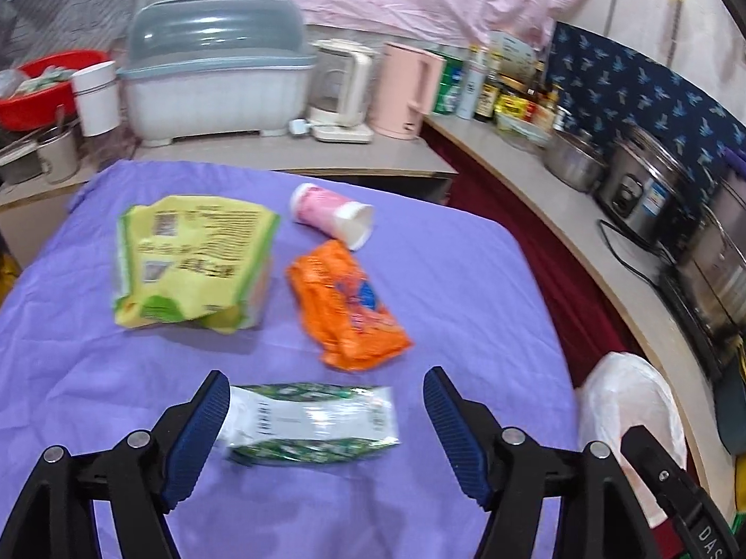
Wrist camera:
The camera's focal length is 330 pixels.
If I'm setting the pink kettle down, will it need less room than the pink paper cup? no
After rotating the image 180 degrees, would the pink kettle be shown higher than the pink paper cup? no
